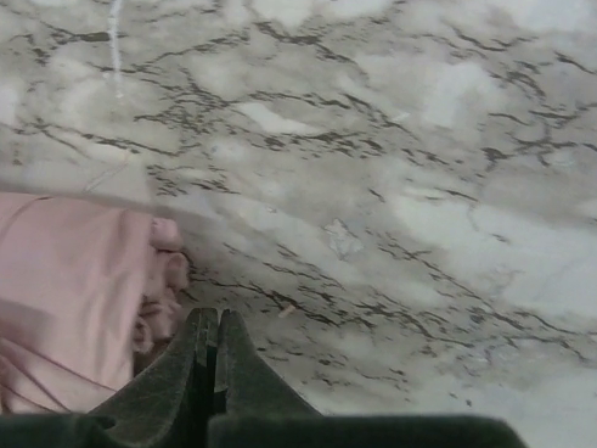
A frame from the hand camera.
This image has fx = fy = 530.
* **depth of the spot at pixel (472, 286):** 14.7 centimeters
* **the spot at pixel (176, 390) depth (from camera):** 8.3 centimeters
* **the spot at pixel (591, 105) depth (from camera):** 13.1 centimeters
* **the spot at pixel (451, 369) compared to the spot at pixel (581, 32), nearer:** The spot at pixel (581, 32)
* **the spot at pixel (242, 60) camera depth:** 13.6 centimeters
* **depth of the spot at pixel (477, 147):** 13.6 centimeters
